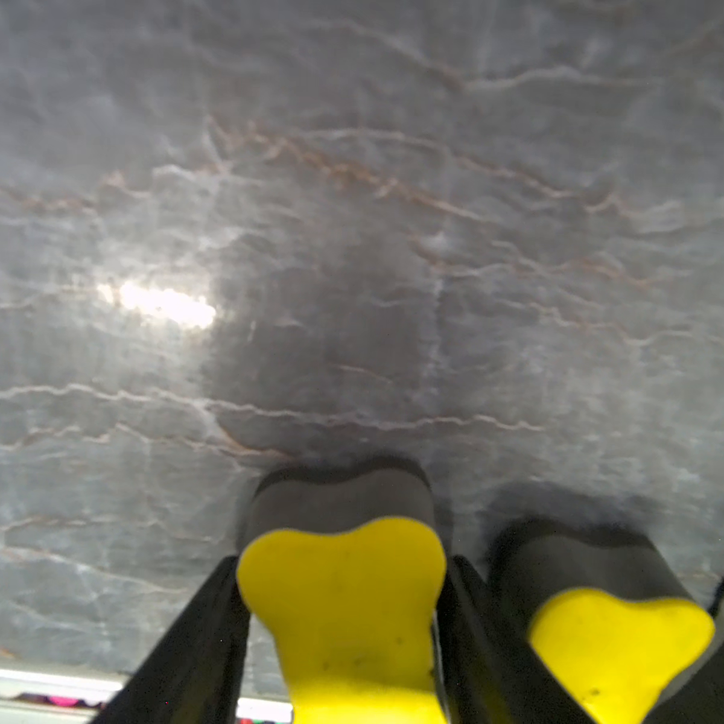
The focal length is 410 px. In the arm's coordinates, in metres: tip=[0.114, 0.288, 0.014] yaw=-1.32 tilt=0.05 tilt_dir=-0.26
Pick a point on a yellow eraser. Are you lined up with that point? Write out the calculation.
Yellow eraser: at (347, 633)
Spot straight below the gripper: (341, 584)
Error right in the picture ≈ 0.001 m
Error up in the picture ≈ 0.007 m (measured in the arm's xy plane; from this camera angle, the point appears below the landing spot)
Picture right, in the arm's axes = (cos(yaw), sin(yaw)) = (cos(-1.32), sin(-1.32)) = (0.248, -0.969)
Picture up, in the arm's axes = (-sin(yaw), cos(yaw)) = (0.969, 0.248)
Move = error right * picture right + error up * picture up = 0.001 * (0.248, -0.969) + 0.007 * (0.969, 0.248) = (0.007, 0.001) m
Target = tip + move = (0.114, 0.288) + (0.007, 0.001) = (0.121, 0.289) m
Length of the move = sqrt(0.007^2 + 0.001^2) = 0.007 m
Lined up (within 0.02 m)? 0.007 < 0.02, so yes
